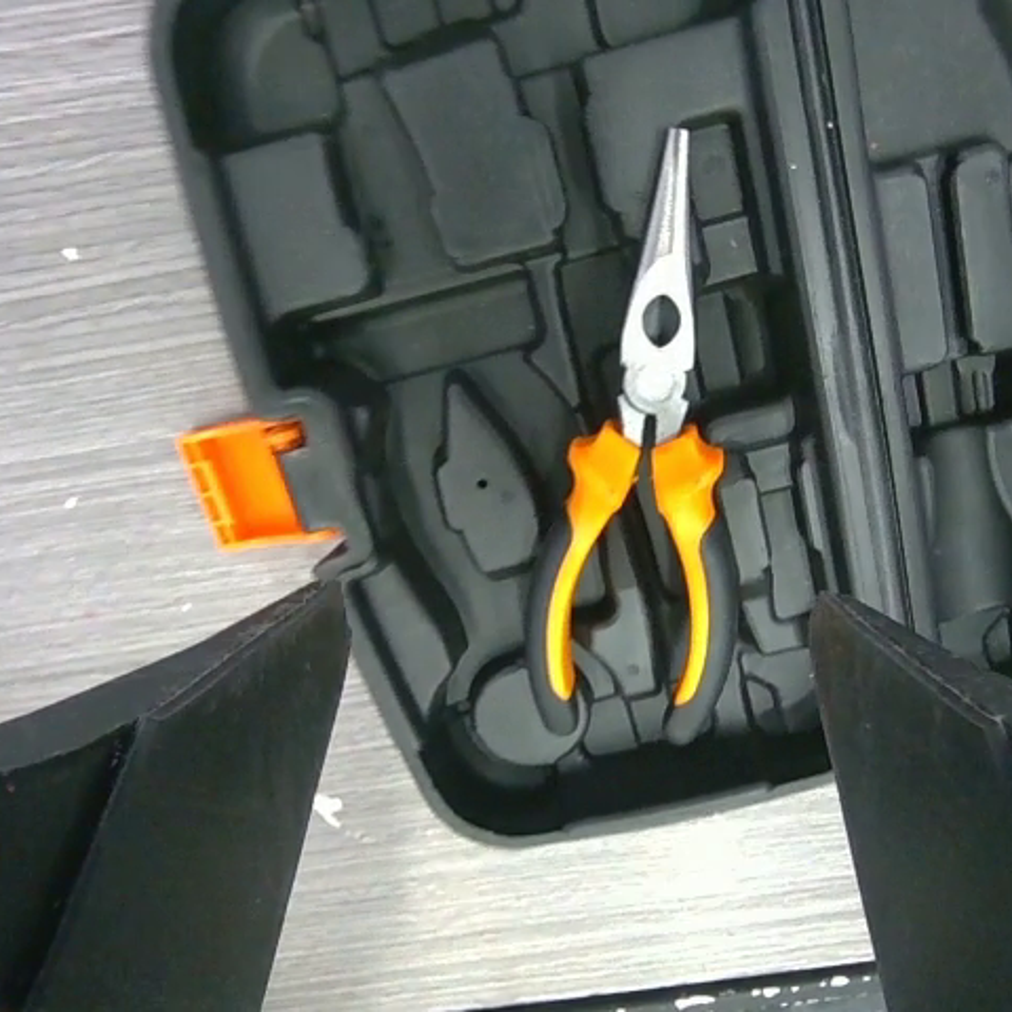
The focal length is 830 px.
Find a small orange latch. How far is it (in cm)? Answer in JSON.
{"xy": [230, 458], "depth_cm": 23.8}
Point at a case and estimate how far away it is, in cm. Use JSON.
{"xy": [979, 289], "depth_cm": 20.7}
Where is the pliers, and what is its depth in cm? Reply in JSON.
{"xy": [660, 317], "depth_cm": 21.0}
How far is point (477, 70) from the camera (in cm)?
19.1
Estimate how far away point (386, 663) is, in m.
0.233
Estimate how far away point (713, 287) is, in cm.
21.2
